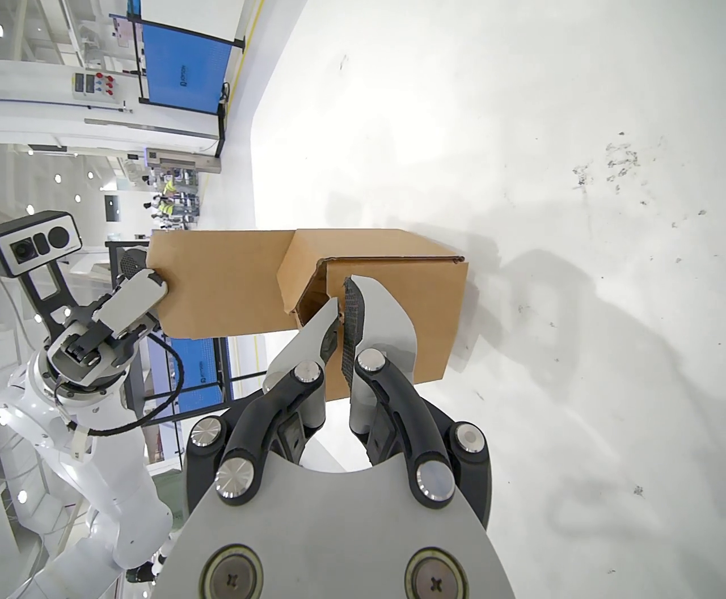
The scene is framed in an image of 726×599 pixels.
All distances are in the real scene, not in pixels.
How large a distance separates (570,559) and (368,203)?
275mm

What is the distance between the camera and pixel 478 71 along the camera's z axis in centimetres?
14.9

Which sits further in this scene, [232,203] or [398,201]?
[232,203]

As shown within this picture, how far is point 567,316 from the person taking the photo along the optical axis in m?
0.125

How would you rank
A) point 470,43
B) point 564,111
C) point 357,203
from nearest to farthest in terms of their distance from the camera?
1. point 564,111
2. point 470,43
3. point 357,203

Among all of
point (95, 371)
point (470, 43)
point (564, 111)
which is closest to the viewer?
point (564, 111)

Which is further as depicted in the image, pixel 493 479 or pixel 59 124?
pixel 59 124

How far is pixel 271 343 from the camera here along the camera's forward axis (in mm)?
585

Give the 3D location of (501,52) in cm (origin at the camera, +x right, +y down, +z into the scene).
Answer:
(8.3, -13.0, 13.6)

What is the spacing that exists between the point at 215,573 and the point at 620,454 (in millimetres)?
159

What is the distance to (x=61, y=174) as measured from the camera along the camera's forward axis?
3.796m

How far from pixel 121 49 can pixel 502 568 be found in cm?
521.1

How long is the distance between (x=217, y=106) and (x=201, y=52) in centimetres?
91.0

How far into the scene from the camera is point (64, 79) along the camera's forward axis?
295.0 cm

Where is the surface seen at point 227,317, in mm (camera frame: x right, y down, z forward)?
(-101, 22, 227)

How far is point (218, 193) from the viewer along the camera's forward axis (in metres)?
4.427

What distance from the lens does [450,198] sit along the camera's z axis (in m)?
0.176

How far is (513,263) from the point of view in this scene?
0.477 feet

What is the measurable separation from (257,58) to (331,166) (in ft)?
10.321

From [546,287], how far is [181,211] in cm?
550.9

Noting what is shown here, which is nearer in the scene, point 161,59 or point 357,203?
point 357,203

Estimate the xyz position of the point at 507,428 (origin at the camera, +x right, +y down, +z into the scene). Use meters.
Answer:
(0.094, 0.081, 0.155)

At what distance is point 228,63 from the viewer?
3.059 metres
